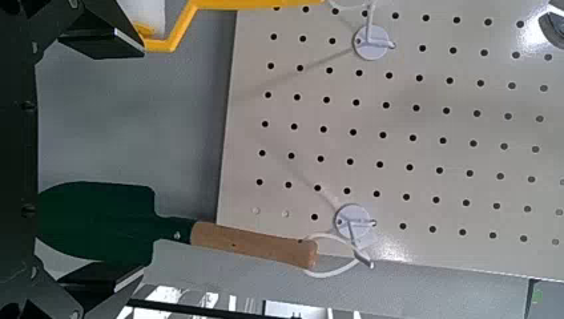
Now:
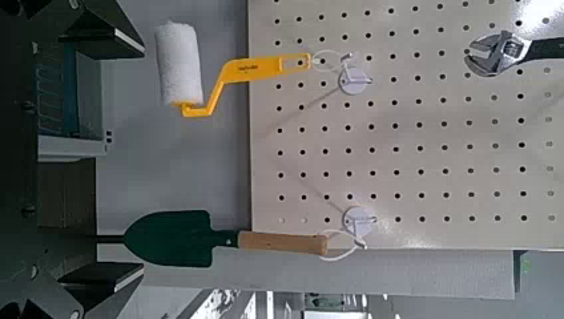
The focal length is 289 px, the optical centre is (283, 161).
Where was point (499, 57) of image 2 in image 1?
out of view
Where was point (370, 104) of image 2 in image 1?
[388, 76]
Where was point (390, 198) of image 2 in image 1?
[397, 199]
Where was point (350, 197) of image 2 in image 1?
[347, 191]
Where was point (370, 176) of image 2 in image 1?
[376, 167]
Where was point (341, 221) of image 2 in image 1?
[332, 220]
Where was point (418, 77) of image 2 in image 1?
[453, 50]
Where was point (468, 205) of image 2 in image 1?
[491, 218]
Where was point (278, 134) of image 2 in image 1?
[265, 100]
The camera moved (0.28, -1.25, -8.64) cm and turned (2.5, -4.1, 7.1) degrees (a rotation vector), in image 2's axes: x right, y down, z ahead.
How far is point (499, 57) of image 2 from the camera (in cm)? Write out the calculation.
Same point in image 1: out of view, so can't triangulate
Depth by eye ≈ 26.8 cm
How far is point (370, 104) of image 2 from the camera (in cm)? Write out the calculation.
Same point in image 1: (388, 76)
Lens distortion: small
Without the rotation = (388, 76) rotated by (-2.5, 4.1, -7.1) degrees = (400, 74)
Parallax in x = 400 - 370 = 30 px
Pixels from centre = 400 - 283 = 117 px
Depth = (focal length × move right - pixels from centre × move ahead) / parallax = (289 × 0.28 - 117 × (-8.64)) / 30 = (80.92 - (-1010.88)) / 30 = 1091.8 / 30 = 36.4 cm
